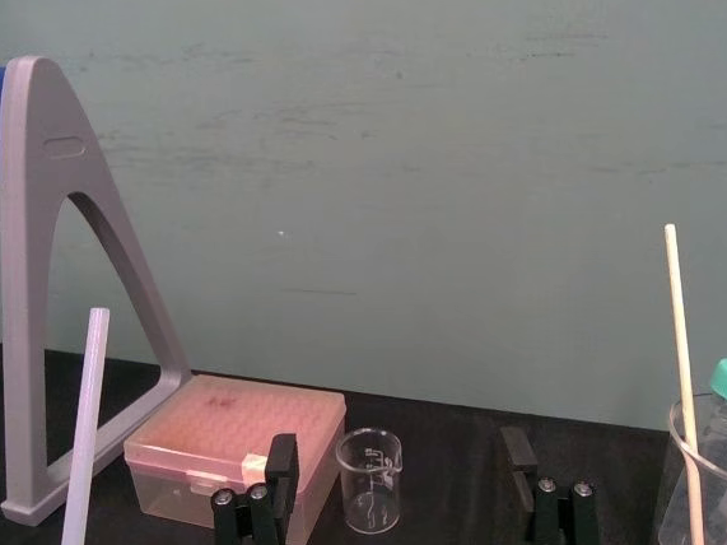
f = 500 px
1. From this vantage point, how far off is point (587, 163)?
approximately 22.6 inches
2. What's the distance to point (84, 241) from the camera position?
approximately 31.4 inches
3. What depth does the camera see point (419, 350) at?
approximately 28.3 inches
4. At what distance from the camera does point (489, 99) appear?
approximately 22.9 inches
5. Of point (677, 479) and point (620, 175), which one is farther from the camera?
point (620, 175)
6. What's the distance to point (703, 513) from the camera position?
approximately 9.3 inches
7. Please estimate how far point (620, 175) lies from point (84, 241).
approximately 30.5 inches
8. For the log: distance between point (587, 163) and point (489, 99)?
approximately 5.3 inches
